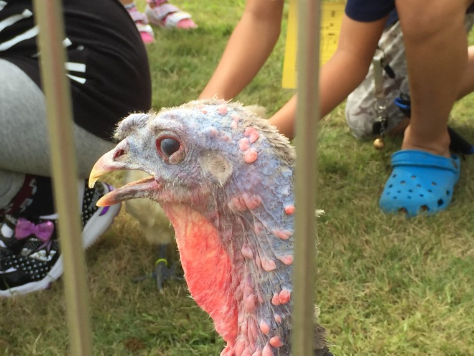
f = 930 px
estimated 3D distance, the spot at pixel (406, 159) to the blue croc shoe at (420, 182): 5 cm
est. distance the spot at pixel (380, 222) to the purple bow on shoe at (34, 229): 47 cm
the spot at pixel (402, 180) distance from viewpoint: 134 cm
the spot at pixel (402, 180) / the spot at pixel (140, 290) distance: 42 cm
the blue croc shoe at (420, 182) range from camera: 133 cm
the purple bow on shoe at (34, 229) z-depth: 123 cm
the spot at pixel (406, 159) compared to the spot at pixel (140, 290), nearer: The spot at pixel (140, 290)
